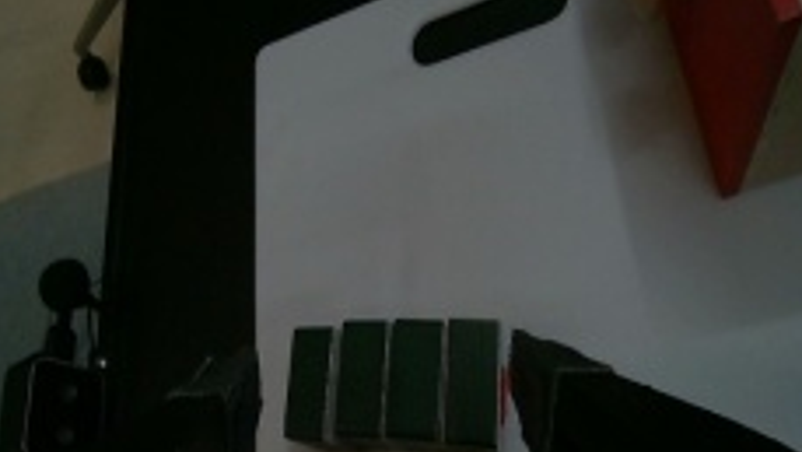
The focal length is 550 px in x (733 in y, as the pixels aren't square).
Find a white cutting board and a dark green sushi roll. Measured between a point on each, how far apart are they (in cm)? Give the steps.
White cutting board: at (436, 169), depth: about 25.9 cm
Dark green sushi roll: at (401, 387), depth: about 20.7 cm
Offset across the image: about 7.4 cm
Depth offset = 25.9 - 20.7 = 5.2 cm
Distance = sqrt(offset across the image^2 + depth offset^2) = sqrt(7.4^2 + 5.2^2) = 9.0 cm
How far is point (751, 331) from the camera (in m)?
0.20
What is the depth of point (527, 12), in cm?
26.0
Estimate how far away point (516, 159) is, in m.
0.25
